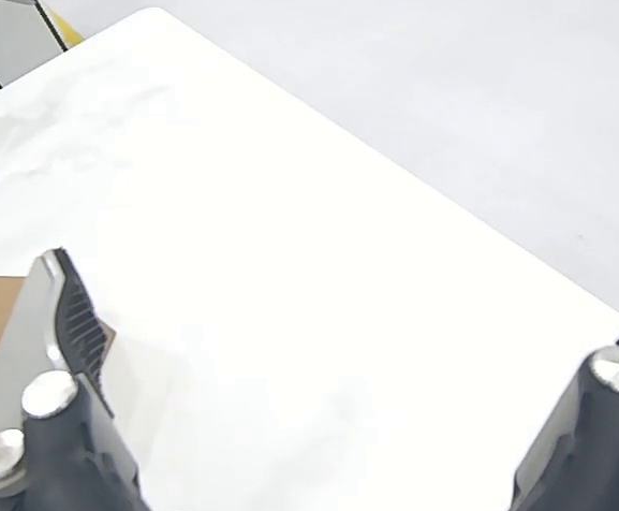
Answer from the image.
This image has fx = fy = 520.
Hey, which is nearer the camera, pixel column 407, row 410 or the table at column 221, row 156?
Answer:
pixel column 407, row 410
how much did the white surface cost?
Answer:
i can't tell its price from a photo.
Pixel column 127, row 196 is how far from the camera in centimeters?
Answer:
50.0
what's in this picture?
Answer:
a gripper's dark and silver fingers reach over a bright white flat surface with a rounded corner, with a pale grey floor beyond it and a bit of something brown at the left.
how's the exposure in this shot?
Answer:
very bright, with the white areas washed out
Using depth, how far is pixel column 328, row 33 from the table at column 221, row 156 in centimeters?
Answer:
128.8
